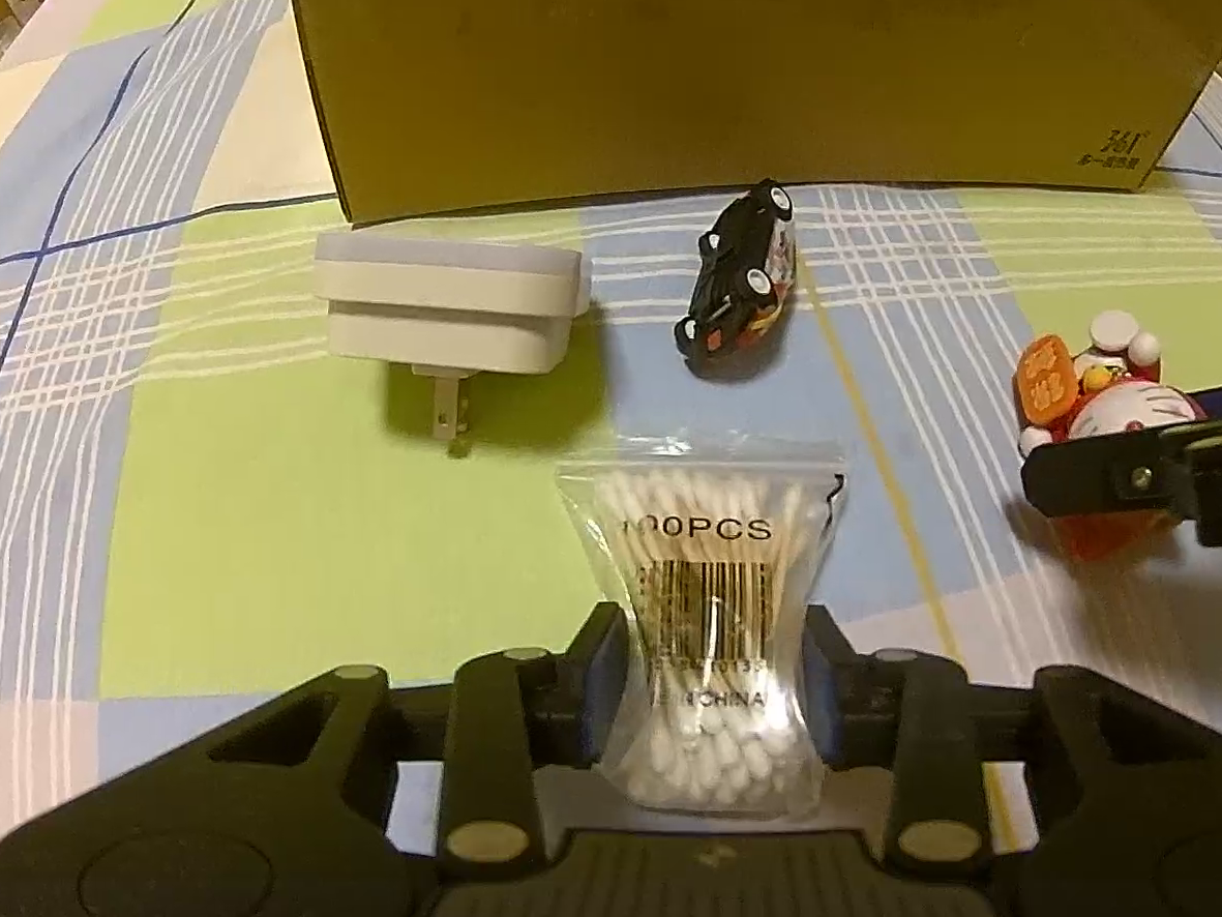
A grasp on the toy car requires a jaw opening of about 2.7cm.
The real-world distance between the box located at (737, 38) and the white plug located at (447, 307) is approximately 11.8cm.
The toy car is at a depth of 20.9cm.
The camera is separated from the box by 20.3cm.
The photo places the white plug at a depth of 15.8cm.
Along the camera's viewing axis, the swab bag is 14.8cm out.
